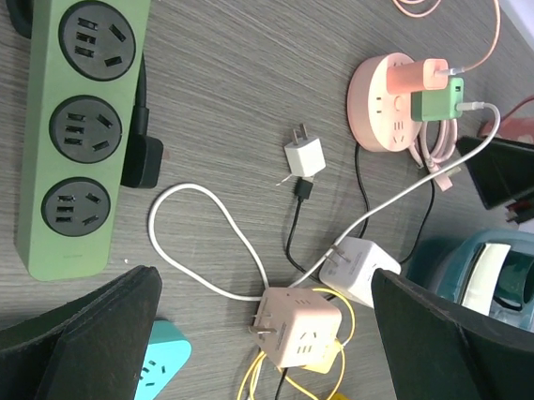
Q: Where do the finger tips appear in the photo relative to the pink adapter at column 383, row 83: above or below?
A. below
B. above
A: A
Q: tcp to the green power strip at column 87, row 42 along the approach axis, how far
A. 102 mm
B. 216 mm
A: A
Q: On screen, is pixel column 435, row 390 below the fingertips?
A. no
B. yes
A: B
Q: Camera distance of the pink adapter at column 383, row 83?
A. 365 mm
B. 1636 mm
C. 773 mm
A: A
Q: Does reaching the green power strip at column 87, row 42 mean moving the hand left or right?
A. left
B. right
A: A
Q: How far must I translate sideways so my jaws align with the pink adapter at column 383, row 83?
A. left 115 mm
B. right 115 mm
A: B
